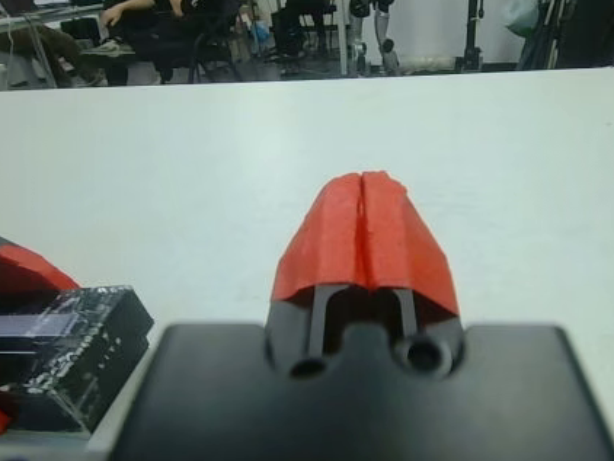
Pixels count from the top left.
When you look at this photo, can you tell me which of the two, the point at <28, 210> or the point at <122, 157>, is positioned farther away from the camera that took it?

The point at <122, 157>.

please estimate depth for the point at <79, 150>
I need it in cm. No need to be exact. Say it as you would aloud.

Forty-four centimetres.

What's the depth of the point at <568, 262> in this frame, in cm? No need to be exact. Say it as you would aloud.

Twenty-one centimetres.

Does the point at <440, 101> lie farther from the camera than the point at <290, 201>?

Yes.

